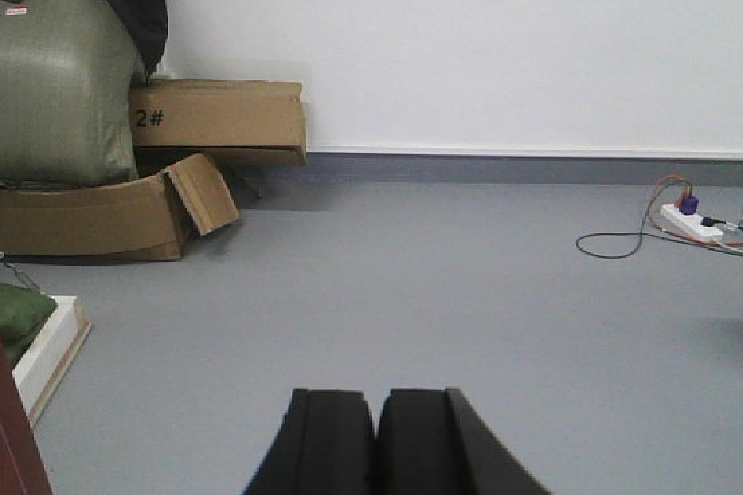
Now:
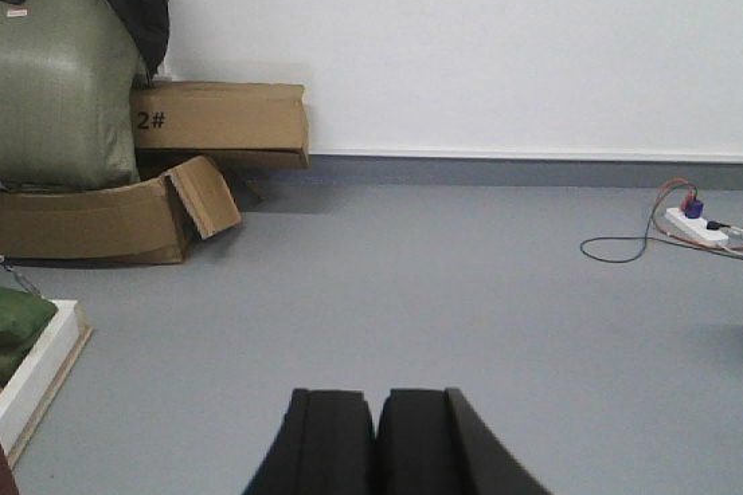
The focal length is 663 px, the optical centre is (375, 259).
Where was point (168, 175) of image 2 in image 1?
[166, 172]
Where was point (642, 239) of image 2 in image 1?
[638, 235]
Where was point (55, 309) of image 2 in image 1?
[55, 305]
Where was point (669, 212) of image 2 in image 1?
[665, 208]
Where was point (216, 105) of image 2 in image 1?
[215, 103]
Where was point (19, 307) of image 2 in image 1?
[19, 303]
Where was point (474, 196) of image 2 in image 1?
[472, 193]
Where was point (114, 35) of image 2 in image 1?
[113, 33]
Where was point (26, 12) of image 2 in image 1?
[25, 11]
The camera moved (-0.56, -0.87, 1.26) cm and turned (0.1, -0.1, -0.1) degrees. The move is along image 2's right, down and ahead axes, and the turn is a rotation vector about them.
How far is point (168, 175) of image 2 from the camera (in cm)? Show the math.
Same point in image 1: (166, 172)
Lens distortion: small
Corrected for the turn = (166, 172) rotated by (-0.1, 0.1, 0.1) degrees = (167, 173)
Parallax in y = 173 − 175 = -2 px, too small to triangulate
Depth ≈ 178.5 cm
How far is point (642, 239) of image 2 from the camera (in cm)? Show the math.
Same point in image 1: (638, 235)
Lens distortion: small
Corrected for the turn = (638, 235) rotated by (-0.1, 0.1, 0.1) degrees = (639, 237)
Parallax in x = 639 − 642 = -3 px, too small to triangulate
Depth ≈ 206.5 cm
